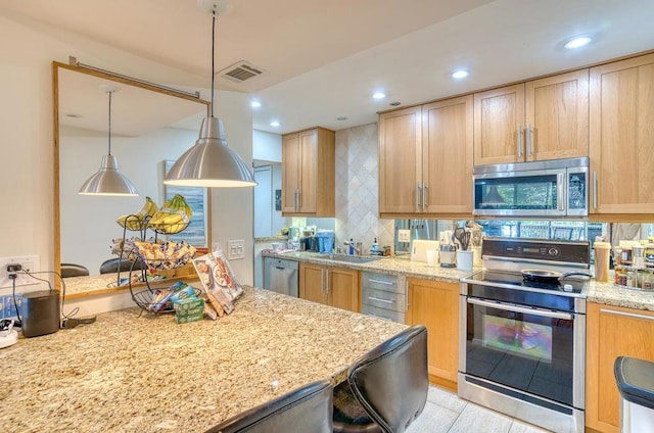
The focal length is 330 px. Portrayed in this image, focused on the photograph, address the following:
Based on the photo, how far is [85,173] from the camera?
1.52m

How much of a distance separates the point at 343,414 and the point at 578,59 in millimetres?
2507

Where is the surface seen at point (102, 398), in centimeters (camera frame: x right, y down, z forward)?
(-58, 47, 85)

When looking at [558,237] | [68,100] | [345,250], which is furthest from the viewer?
[345,250]

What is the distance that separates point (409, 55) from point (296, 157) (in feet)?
7.02

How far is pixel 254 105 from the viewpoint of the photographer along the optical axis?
3068 millimetres

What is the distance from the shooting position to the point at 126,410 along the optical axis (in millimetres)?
796

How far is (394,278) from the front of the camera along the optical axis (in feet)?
8.93

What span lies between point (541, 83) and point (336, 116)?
1785 mm

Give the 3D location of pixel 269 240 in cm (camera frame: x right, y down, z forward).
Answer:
(-75, 31, 424)

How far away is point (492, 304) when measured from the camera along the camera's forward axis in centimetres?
223

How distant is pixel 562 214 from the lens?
7.53 ft

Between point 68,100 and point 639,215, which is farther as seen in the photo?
point 639,215

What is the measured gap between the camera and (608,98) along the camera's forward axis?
2131 millimetres

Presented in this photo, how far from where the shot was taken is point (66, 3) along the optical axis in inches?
49.9

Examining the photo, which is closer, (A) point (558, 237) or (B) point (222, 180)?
(B) point (222, 180)

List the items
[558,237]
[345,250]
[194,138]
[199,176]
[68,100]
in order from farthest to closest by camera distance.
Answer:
1. [345,250]
2. [558,237]
3. [194,138]
4. [68,100]
5. [199,176]

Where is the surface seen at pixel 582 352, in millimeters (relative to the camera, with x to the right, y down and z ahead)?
(1525, 813, 1941)

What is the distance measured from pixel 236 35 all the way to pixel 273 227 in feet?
10.4

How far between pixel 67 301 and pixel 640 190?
3223mm

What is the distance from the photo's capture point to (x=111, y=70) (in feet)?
5.26

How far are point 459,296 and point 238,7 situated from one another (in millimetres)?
2232

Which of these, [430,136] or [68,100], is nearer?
[68,100]
